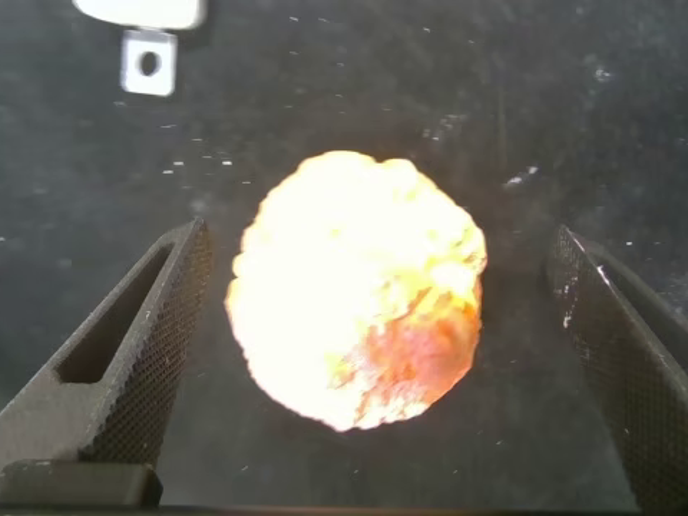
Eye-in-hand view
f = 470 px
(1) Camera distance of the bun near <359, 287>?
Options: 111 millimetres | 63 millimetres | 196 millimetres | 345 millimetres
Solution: 111 millimetres
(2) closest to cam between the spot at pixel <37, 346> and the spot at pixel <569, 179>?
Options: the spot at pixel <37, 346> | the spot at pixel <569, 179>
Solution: the spot at pixel <569, 179>
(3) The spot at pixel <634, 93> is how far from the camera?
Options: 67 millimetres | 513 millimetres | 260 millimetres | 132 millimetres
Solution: 132 millimetres
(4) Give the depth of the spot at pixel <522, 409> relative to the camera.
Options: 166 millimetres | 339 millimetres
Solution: 166 millimetres
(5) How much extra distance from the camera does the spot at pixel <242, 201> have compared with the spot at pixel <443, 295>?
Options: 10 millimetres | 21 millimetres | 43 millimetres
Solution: 43 millimetres
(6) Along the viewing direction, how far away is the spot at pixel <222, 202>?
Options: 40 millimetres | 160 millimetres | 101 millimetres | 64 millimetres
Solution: 160 millimetres
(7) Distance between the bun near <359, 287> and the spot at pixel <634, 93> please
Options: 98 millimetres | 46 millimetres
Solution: 98 millimetres
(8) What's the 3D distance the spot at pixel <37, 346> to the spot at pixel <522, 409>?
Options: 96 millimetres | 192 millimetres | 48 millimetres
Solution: 192 millimetres
